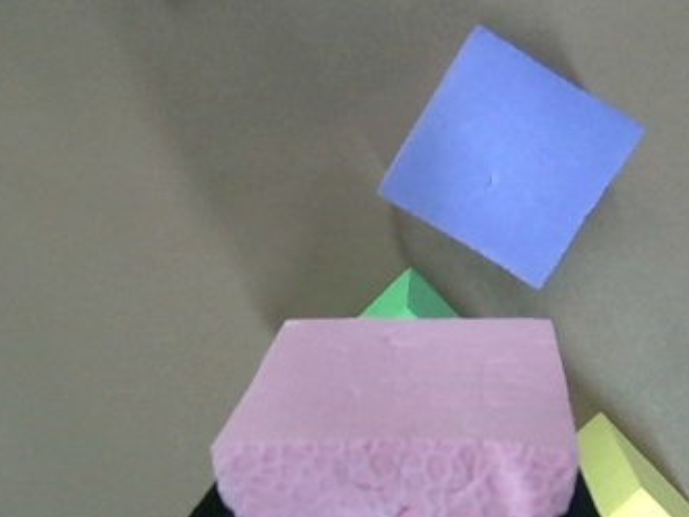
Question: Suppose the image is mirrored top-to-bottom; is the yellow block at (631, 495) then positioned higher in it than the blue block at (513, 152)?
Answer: Yes

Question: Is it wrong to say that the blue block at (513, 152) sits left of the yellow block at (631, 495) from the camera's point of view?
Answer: No

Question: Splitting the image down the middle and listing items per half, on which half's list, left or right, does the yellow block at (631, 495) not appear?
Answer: Left

